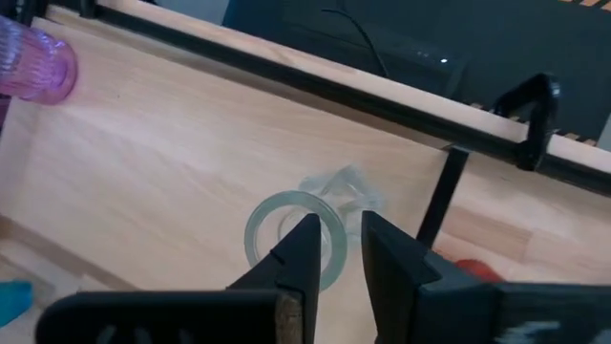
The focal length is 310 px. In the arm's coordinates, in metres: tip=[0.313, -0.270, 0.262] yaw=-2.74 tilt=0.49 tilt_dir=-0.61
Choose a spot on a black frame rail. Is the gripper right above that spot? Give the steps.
Black frame rail: at (537, 92)
Where the gripper would land: (370, 206)
Error right in the picture ~ 0.157 m
Error up in the picture ~ 0.111 m
Picture right, in the arm's axes = (cos(yaw), sin(yaw)) = (cos(-2.74), sin(-2.74)) = (-0.920, -0.391)
Picture up, in the arm's axes = (-sin(yaw), cos(yaw)) = (0.391, -0.920)
Move = error right * picture right + error up * picture up = 0.157 * (-0.920, -0.391) + 0.111 * (0.391, -0.920) = (-0.101, -0.164) m
New position = tip + move = (0.313, -0.270) + (-0.101, -0.164) = (0.212, -0.434) m
Length of the move = sqrt((-0.101)**2 + (-0.164)**2) = 0.193 m
Lined up (within 0.02 m)? 0.193 >= 0.02, so no
